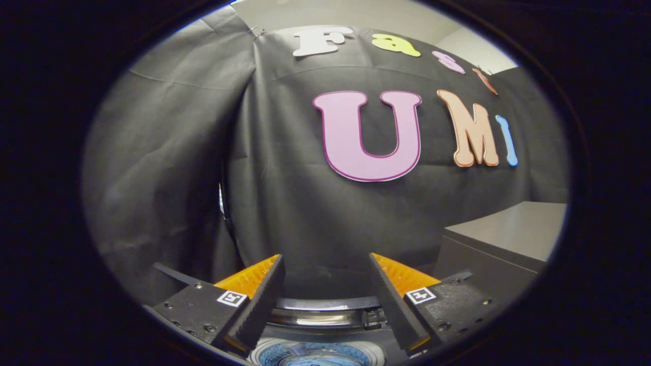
> Measure pixel <452, 127> to pixel <225, 97>, straight line. (in m) Number only.
0.561
> I need the actual distance from pixel <442, 166> to pixel <390, 252>, not the on-screen one. (in m) Number only.
0.242
> Tell me the distance between the camera and pixel <390, 252>. (in m) Number only.
0.301
> Let me know whether pixel <452, 127> is farther from the camera than 0.7 m. (yes/no)
No
> Give the depth of pixel <407, 125> relative to the camera. (in m) Number only.
0.308
